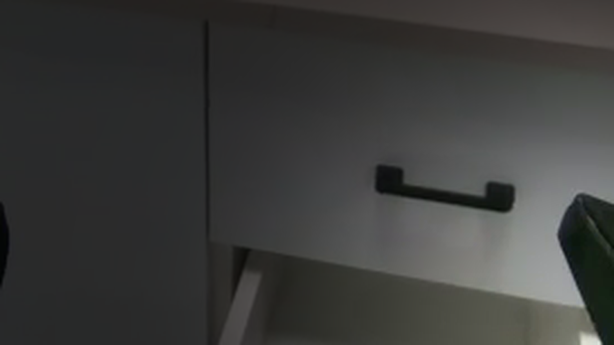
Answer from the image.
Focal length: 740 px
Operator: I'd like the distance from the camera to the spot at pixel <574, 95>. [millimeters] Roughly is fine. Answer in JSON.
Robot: {"value_mm": 521}
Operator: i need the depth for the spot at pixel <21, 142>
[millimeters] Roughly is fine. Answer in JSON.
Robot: {"value_mm": 617}
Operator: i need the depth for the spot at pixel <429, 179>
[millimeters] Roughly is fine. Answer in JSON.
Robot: {"value_mm": 578}
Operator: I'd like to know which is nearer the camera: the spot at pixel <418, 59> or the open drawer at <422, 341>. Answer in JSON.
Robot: {"value": "spot at pixel <418, 59>"}
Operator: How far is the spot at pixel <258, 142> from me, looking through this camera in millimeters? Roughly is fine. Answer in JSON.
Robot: {"value_mm": 580}
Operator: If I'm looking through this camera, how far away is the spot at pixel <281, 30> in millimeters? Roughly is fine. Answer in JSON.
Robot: {"value_mm": 506}
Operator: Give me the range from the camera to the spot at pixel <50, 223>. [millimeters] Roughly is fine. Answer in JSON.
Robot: {"value_mm": 667}
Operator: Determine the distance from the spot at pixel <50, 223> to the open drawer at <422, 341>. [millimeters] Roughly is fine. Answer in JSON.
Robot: {"value_mm": 416}
